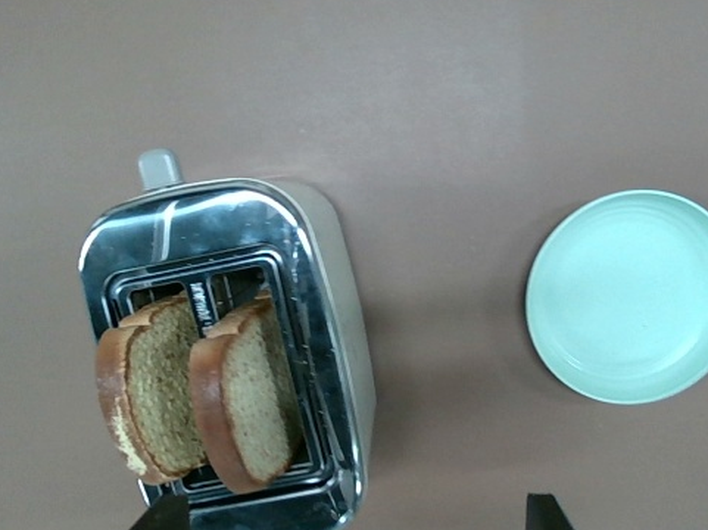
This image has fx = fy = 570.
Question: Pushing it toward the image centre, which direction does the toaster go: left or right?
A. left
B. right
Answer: B

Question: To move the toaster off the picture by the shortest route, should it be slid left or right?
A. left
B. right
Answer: A

